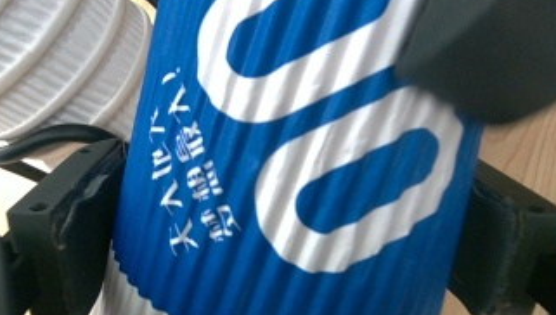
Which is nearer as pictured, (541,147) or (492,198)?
(492,198)

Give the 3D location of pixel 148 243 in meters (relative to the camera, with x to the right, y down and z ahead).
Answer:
(-0.022, 0.014, 0.061)

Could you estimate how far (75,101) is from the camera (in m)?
0.120

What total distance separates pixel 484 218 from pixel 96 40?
12.0 centimetres

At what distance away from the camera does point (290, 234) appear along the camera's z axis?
5.6 cm

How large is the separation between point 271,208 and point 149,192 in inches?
0.84

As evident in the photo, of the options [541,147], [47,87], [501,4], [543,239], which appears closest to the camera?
[501,4]

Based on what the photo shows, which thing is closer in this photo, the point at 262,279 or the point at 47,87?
the point at 262,279

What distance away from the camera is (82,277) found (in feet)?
0.212

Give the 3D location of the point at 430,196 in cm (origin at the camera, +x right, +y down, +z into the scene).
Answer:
(2.3, 0.6, 5.9)

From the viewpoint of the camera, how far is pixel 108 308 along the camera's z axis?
70 mm

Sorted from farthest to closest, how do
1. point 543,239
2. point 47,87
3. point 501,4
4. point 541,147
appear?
point 541,147 > point 47,87 > point 543,239 > point 501,4

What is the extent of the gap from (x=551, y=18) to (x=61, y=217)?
7.3 centimetres

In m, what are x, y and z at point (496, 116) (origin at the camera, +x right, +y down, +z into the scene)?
(0.030, -0.006, 0.054)

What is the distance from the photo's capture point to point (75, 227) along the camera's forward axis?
0.062 m

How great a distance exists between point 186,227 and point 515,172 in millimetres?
170

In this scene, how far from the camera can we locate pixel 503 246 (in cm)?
7.2

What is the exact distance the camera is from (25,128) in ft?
0.389

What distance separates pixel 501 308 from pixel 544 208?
0.020 m

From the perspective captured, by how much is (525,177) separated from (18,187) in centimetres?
41.4

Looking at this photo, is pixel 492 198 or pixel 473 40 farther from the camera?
pixel 492 198

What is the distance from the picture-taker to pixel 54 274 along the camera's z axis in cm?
5.9

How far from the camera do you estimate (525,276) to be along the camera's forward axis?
0.238 ft
